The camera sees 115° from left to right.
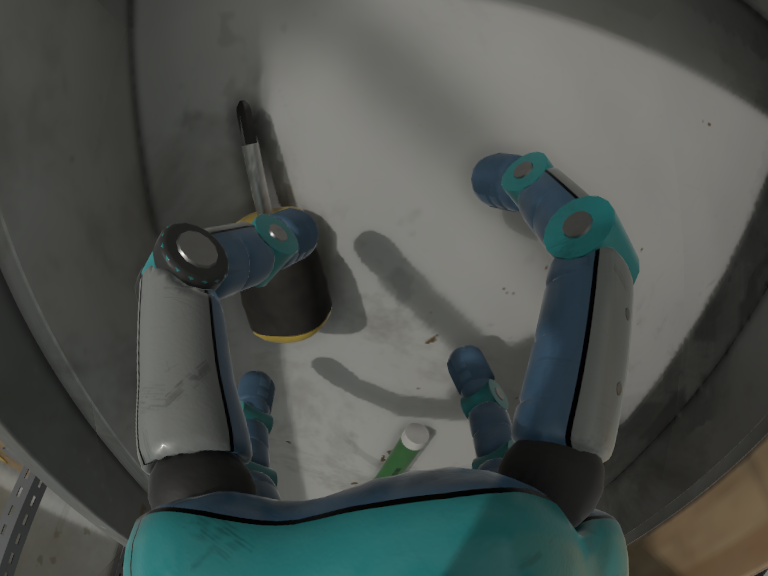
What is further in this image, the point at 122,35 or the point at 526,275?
the point at 526,275

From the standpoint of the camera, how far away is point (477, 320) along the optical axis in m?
0.183

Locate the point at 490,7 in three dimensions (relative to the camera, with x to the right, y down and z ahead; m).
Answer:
(0.036, -0.095, 0.102)

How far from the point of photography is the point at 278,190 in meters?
0.143

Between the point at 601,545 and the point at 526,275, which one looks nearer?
the point at 601,545

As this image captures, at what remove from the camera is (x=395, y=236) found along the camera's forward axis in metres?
0.156

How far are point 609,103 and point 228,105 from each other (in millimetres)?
145

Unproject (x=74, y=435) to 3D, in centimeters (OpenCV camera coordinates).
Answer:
(-11.9, 5.7, 10.5)

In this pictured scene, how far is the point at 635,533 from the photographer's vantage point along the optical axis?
16.4 centimetres

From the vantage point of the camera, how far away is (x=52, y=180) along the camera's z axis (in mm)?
81

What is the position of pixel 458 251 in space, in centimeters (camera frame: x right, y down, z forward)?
(3.2, -1.6, 16.0)

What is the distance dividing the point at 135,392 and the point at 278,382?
0.087 metres

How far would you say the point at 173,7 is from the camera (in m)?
0.097

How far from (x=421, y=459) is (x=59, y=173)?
0.900 ft

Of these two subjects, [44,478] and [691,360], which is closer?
[44,478]

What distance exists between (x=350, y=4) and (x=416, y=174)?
2.66 inches

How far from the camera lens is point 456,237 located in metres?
0.156

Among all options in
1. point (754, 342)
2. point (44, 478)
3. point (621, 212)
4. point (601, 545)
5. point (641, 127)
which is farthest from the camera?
point (754, 342)

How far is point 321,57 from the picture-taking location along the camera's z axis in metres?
0.113

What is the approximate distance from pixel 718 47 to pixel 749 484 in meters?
0.171

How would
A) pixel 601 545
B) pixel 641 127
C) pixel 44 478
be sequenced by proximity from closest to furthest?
pixel 601 545, pixel 44 478, pixel 641 127

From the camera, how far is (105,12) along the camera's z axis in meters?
0.082

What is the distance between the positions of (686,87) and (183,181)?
0.710ft
